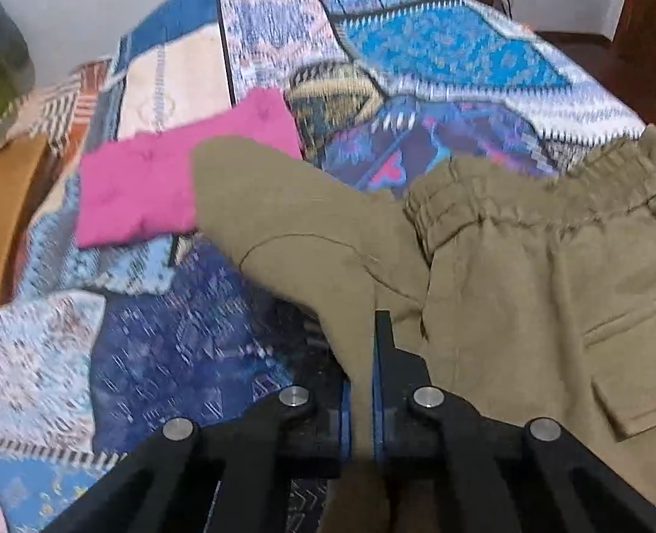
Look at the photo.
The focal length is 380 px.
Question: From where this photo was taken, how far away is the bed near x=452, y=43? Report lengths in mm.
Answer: 415mm from the camera.

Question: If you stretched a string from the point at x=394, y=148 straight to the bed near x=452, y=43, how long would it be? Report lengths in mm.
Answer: It comes to 286mm.

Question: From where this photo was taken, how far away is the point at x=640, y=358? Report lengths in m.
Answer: Somewhere near 0.121m.

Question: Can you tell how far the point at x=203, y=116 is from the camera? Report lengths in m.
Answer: Approximately 0.434m.

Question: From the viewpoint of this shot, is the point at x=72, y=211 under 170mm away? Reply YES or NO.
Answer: NO

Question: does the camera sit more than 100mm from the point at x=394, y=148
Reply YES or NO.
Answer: YES

